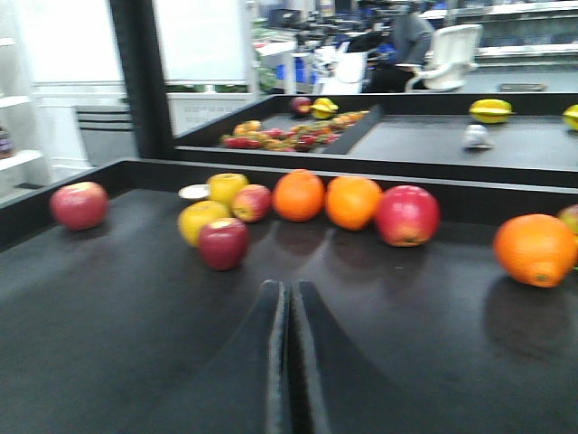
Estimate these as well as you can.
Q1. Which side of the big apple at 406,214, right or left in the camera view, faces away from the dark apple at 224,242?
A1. right

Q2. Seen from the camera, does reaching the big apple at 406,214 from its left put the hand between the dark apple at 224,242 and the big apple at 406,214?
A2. yes

